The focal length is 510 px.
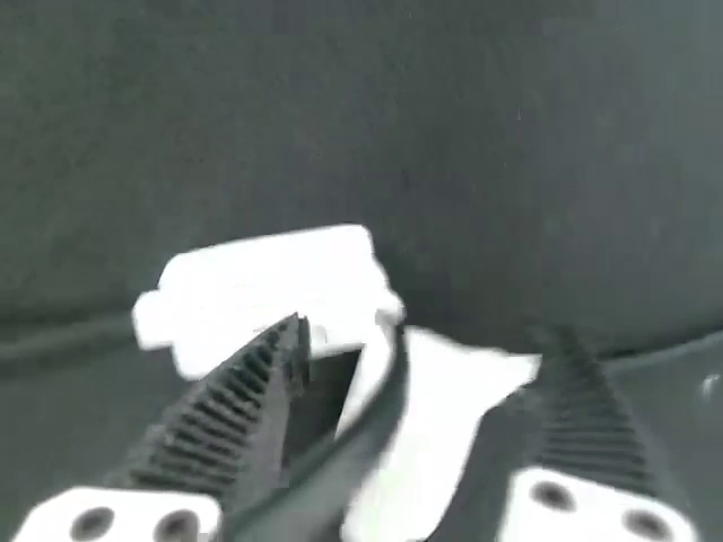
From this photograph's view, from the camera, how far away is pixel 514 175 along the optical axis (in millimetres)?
159

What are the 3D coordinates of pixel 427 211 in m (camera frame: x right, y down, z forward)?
(0.021, -0.015, 0.151)

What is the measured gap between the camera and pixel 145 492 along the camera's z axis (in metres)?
0.075

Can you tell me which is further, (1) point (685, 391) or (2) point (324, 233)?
(1) point (685, 391)

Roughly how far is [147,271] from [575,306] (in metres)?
0.129

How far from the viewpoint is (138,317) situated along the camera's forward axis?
13.3 centimetres

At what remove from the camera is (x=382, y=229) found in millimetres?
148

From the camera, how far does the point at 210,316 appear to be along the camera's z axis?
132 millimetres

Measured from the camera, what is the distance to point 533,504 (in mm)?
73

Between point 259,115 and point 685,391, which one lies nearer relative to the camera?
point 259,115

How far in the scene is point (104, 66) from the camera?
0.433 ft

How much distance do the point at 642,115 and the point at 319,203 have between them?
114mm

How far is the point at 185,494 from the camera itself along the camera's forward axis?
0.076 meters

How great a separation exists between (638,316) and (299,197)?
0.119m

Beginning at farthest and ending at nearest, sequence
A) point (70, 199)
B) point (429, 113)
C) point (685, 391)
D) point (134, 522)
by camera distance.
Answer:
point (685, 391)
point (429, 113)
point (70, 199)
point (134, 522)

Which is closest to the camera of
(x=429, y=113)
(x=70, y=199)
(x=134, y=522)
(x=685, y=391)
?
(x=134, y=522)

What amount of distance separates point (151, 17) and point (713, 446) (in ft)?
0.743

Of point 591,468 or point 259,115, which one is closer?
point 591,468

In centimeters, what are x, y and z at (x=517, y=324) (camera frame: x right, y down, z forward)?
(5.1, 1.9, 16.1)

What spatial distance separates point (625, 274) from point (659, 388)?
41 millimetres

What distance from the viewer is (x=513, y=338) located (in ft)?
0.529

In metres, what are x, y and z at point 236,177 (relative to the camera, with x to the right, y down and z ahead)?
(-0.032, -0.023, 0.139)

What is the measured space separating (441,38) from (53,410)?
147 millimetres
